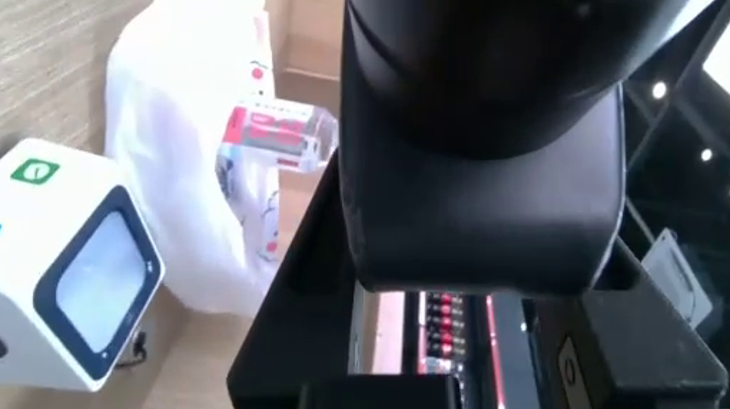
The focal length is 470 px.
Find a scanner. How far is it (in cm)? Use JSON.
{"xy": [50, 270], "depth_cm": 22.0}
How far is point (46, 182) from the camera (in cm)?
24.1
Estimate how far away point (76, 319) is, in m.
0.244
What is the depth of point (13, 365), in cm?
24.1
